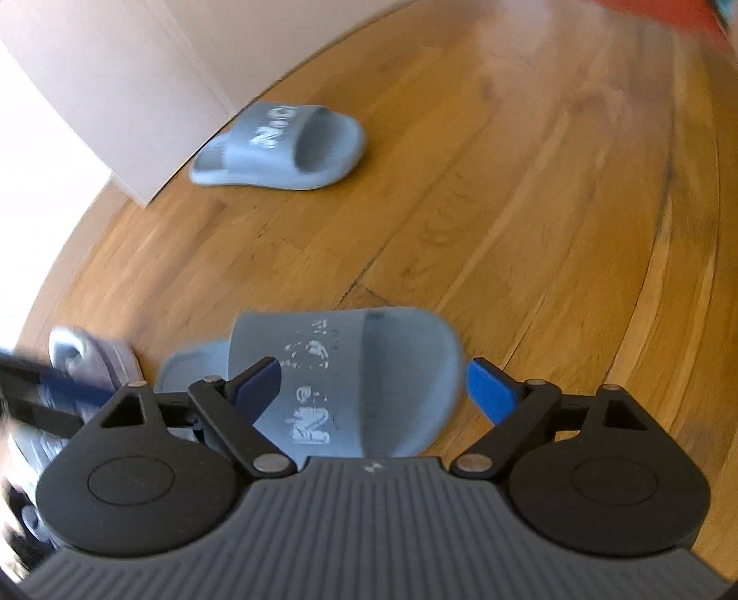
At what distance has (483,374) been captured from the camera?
0.116m

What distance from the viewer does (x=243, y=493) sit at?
48 millimetres

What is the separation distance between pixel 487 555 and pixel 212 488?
4.4 centimetres

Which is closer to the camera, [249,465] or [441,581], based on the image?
[441,581]

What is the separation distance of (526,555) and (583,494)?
0.017 metres

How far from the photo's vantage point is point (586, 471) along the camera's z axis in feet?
0.157

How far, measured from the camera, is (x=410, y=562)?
35 millimetres

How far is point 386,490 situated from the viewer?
50 mm

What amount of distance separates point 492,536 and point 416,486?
0.017 m

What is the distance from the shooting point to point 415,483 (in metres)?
0.052

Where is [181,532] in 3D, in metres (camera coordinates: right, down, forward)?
(-0.028, 0.035, 0.035)

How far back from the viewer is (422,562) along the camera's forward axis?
1.37 inches

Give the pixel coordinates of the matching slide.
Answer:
(281, 148)

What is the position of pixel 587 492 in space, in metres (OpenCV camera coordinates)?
(0.036, 0.034, 0.043)

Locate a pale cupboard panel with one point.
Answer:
[116, 92]

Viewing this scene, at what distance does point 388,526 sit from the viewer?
42mm

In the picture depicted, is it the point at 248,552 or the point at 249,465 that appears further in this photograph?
the point at 249,465
